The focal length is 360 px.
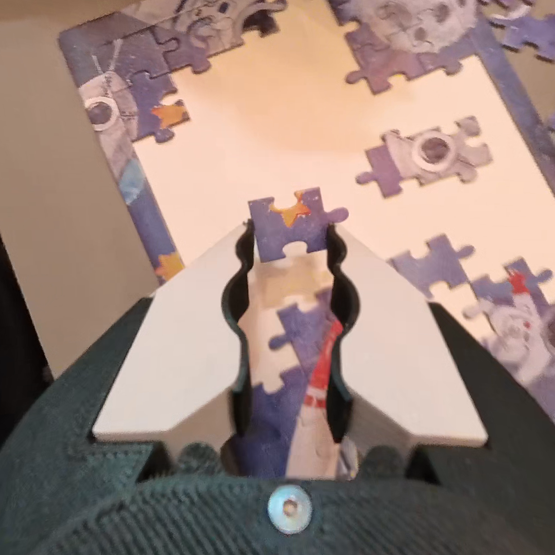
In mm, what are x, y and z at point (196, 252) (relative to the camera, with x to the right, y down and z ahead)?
(-40, -13, 179)

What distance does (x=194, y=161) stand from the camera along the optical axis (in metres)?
0.182

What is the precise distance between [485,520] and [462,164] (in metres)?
0.173

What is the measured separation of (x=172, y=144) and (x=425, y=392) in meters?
0.166

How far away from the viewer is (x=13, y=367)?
0.201 meters

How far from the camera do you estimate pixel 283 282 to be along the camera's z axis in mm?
178

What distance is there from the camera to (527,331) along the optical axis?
0.176 meters

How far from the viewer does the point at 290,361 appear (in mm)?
175

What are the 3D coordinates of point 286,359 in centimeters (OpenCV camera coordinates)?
(0.4, 3.8, 17.5)

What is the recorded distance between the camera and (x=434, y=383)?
2.83 inches

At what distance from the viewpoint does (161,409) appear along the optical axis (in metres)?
0.069

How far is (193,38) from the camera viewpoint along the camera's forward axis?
7.33 inches

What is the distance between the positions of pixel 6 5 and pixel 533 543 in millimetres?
288

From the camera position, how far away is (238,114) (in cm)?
18.4

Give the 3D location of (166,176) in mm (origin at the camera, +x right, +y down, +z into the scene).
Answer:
(-55, -51, 182)
